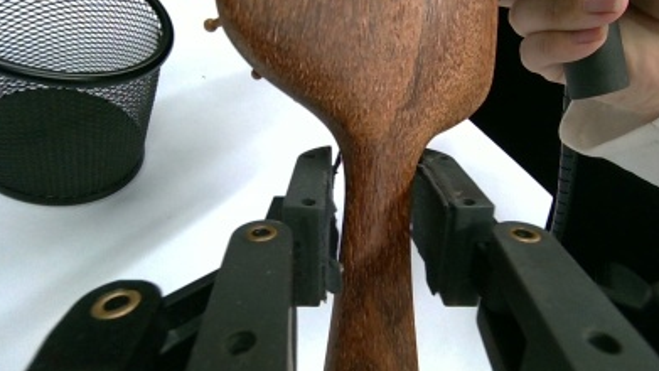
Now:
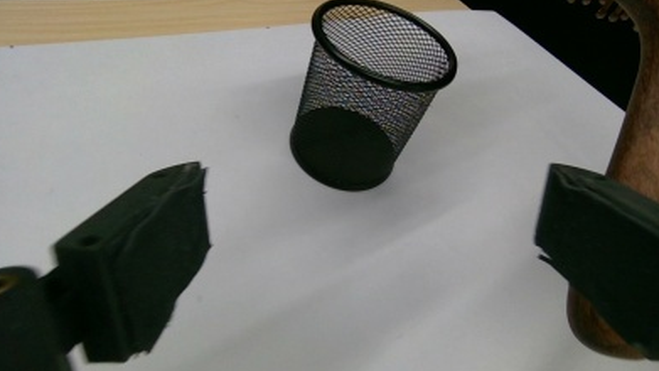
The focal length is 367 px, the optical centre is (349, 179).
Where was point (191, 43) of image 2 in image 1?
out of view
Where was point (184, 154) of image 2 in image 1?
out of view
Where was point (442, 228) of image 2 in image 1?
[207, 229]
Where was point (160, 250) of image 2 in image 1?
on the gripper
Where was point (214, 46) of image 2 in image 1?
out of view
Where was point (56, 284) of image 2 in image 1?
on the gripper
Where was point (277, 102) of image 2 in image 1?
out of view
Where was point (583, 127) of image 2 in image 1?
hidden
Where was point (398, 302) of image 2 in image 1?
hidden
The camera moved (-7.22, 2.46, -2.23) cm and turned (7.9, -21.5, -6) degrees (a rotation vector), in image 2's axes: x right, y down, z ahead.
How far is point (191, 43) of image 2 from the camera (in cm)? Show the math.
In image 1: out of view, so can't triangulate
Depth by eye ≈ 31.4 cm
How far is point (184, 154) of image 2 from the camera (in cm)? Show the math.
In image 1: out of view, so can't triangulate
Depth by eye ≈ 24.1 cm
